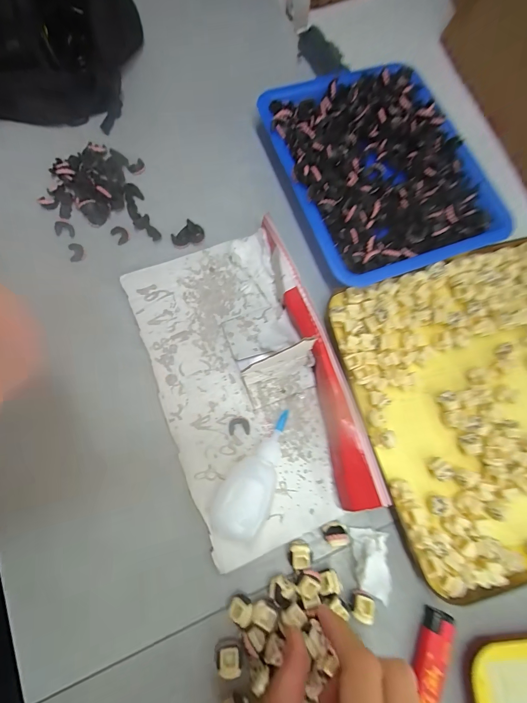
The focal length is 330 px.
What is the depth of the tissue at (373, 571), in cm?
22.7
